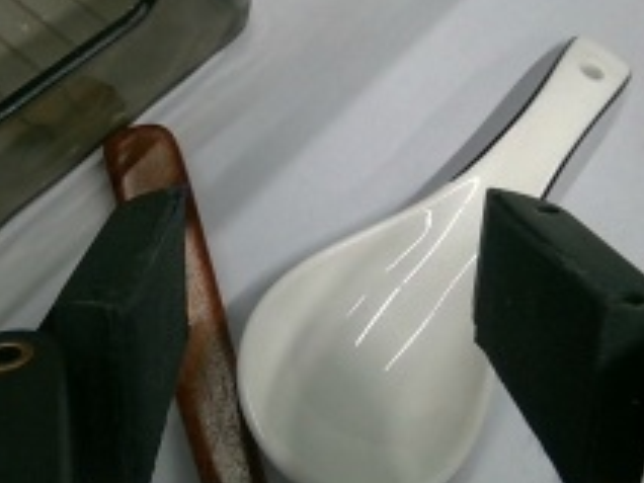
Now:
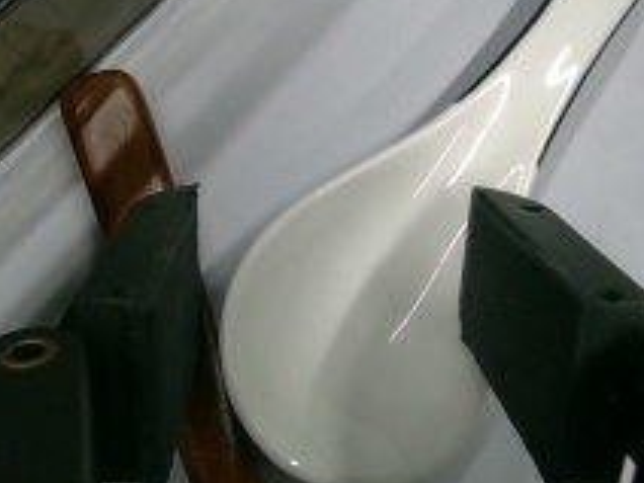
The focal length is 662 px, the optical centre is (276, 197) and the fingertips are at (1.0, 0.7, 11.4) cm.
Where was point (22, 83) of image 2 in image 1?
[69, 131]
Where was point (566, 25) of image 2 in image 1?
[547, 120]
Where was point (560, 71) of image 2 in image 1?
[543, 163]
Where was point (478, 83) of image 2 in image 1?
[471, 165]
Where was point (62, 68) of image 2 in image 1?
[107, 120]
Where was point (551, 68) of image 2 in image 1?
[535, 154]
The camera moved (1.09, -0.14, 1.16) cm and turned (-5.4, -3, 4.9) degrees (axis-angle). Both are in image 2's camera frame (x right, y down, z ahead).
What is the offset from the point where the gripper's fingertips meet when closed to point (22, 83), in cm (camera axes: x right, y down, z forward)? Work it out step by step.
Match in image 1: (69, 131)
Lens distortion: small
With the camera's turn undone = (69, 131) rotated by (5.4, 3, -4.9) degrees = (97, 85)
Shift in x = 97 - 22 = 75 px
Pixels from centre = 97 - 276 = -179 px
Depth = (focal length * move right - pixels from centre * move ahead) / shift = (662 * 1.09 - (-179) * 1.16) / 75 = (721.58 - (-207.64)) / 75 = 929.22 / 75 = 12.4 cm
Right of the camera = (x - centre x) * depth / focal length = (22 - 276) * 12.4 / 662 = -4.8 cm
Down from the camera = (y - centre y) * depth / focal length = (83 - 197) * 12.4 / 662 = -2.1 cm
Offset = (right, down, depth) - fingertips = (-4.8, -2.1, 12.4) - (1.0, 0.7, 11.4) = (-5.8, -2.8, 1.0) cm
Would the fingertips close on that exact spot? no
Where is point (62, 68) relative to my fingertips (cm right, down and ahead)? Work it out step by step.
Match in image 1: (107, 120)
Lens distortion: small
With the camera's turn undone = (107, 120) rotated by (5.4, 3, -4.9) degrees = (133, 71)
Shift in x = 133 - 62 = 71 px
Pixels from centre = 133 - 276 = -143 px
Depth = (focal length * move right - pixels from centre * move ahead) / shift = (662 * 1.09 - (-143) * 1.16) / 71 = (721.58 - (-165.88)) / 71 = 887.46 / 71 = 12.5 cm
Right of the camera = (x - centre x) * depth / focal length = (62 - 276) * 12.5 / 662 = -4.0 cm
Down from the camera = (y - centre y) * depth / focal length = (68 - 197) * 12.5 / 662 = -2.4 cm
Offset = (right, down, depth) - fingertips = (-4.0, -2.4, 12.5) - (1.0, 0.7, 11.4) = (-5.0, -3.1, 1.1) cm
Would the fingertips close on that exact spot? no
